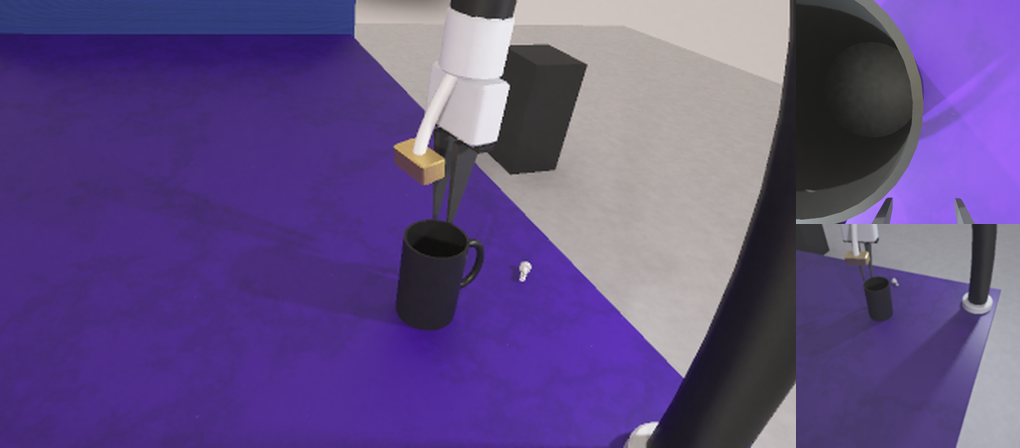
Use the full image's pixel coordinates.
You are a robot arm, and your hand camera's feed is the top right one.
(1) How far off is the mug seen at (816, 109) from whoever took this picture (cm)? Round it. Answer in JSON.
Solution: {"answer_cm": 16}
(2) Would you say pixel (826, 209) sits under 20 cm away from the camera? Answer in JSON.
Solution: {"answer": true}
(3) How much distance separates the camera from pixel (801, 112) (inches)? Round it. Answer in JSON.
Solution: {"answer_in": 5}
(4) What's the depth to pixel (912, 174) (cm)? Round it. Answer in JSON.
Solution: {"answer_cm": 18}
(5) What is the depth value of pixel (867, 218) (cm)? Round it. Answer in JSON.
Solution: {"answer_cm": 19}
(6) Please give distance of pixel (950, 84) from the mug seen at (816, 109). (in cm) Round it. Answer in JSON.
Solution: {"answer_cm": 9}
